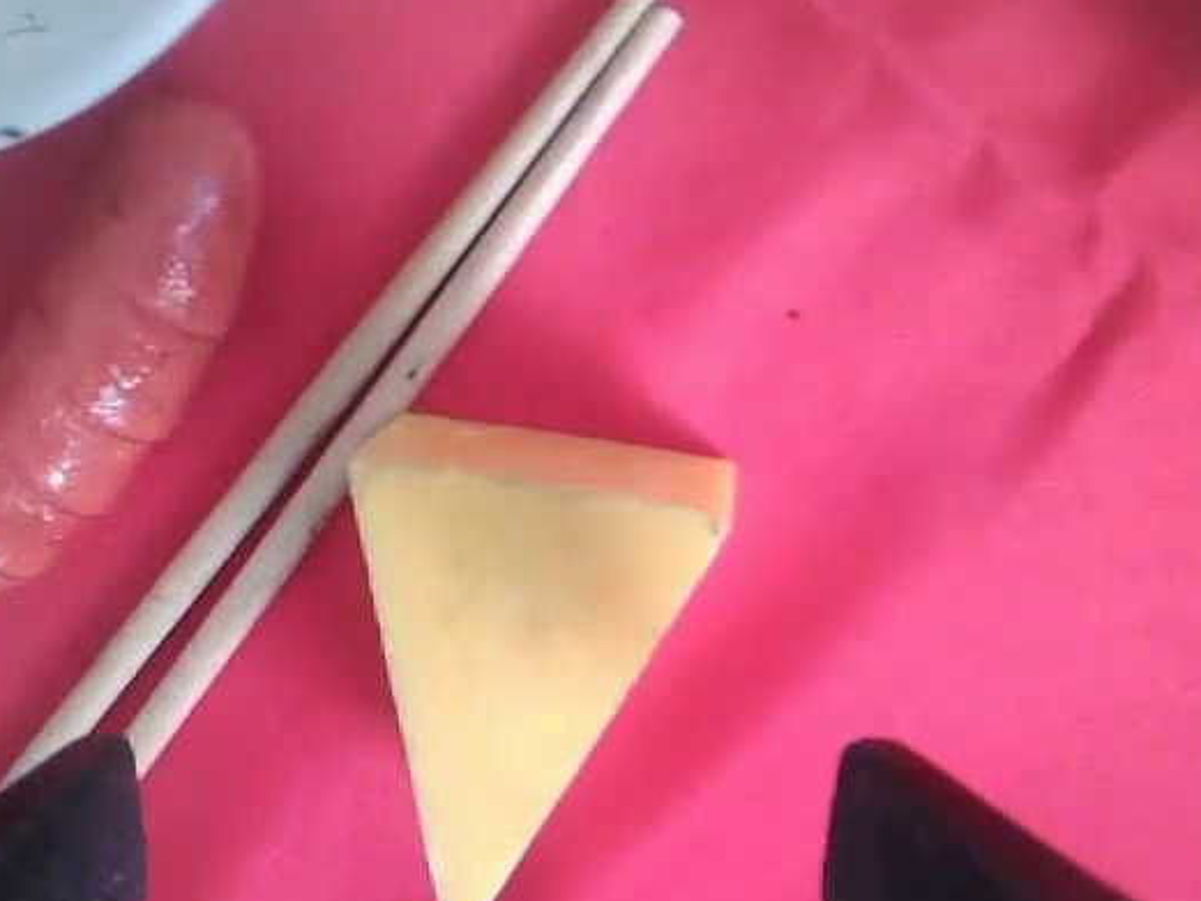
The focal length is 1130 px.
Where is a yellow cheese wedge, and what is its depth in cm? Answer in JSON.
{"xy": [535, 558], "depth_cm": 14.7}
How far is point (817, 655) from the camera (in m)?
0.173
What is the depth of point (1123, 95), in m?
0.150
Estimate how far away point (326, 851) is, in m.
0.200
